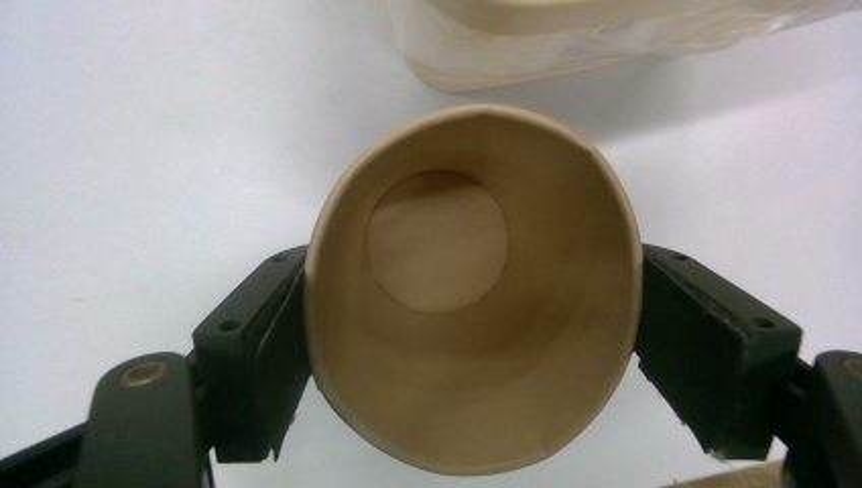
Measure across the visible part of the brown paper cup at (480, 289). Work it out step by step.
Actual span ~ 6.6 cm
Opposite edges: (305, 289), (639, 289)
Span in the image = 639 - 305 = 334 px
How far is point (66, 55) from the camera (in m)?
0.201
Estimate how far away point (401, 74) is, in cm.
21.6
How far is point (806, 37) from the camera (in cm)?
23.3
